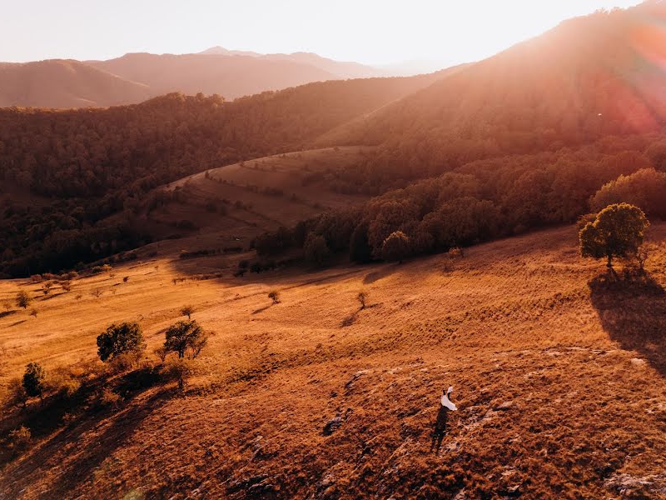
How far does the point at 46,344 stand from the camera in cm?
5620

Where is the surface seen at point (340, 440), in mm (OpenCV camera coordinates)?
(586, 14848, 28813)

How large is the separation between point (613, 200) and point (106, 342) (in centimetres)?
8968

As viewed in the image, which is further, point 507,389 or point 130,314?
point 130,314

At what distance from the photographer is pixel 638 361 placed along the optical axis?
30.1 meters

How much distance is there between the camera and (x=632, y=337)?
34.6 meters

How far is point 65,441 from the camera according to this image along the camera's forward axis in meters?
34.5

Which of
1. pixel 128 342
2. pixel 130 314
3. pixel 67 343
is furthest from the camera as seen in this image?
pixel 130 314

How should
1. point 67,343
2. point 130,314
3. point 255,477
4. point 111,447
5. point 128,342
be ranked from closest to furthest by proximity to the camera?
1. point 255,477
2. point 111,447
3. point 128,342
4. point 67,343
5. point 130,314

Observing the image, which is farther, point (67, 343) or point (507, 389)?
point (67, 343)

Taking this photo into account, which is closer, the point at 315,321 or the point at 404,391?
the point at 404,391

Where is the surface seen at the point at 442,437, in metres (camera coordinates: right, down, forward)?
(7.73, 13.28, 26.40)

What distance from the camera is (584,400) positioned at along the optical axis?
26.3m

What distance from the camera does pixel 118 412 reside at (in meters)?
37.7

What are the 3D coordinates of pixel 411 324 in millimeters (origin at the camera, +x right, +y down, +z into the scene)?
(10090, 9674, 47955)

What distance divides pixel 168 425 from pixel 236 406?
6407 mm

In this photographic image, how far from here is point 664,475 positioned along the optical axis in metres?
19.9

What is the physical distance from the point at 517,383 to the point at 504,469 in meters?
8.77

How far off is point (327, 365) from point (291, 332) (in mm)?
12464

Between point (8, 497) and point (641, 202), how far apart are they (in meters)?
96.9

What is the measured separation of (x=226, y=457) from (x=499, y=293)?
40.4m

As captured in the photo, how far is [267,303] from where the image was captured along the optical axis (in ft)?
233

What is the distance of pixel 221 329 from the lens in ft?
190
